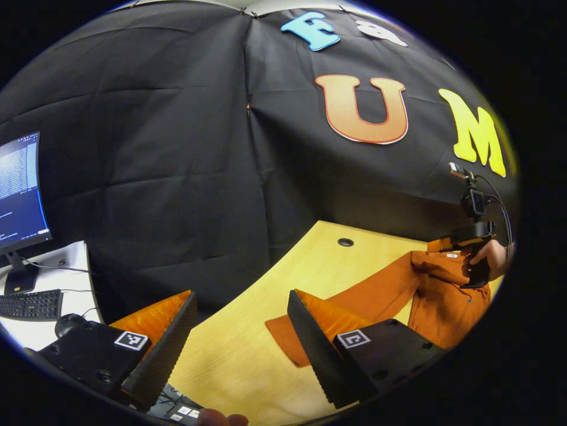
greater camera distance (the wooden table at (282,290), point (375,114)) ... Point (375,114).
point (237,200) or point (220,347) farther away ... Point (237,200).
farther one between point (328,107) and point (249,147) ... Point (249,147).
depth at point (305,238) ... 61.7cm.
